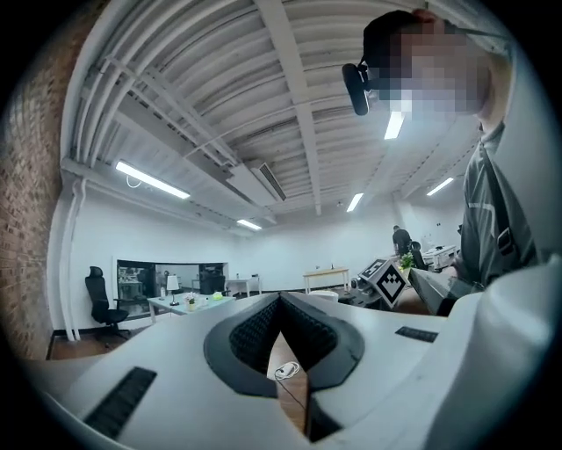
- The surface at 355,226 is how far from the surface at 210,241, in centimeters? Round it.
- They're about 491 cm apart.
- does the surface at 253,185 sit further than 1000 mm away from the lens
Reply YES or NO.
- YES
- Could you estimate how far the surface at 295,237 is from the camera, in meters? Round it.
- 4.63 m from the camera.
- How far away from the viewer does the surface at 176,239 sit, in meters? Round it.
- Somewhere near 2.87 m.
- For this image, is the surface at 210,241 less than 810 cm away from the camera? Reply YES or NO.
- YES
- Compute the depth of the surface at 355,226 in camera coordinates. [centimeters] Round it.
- About 420 cm.
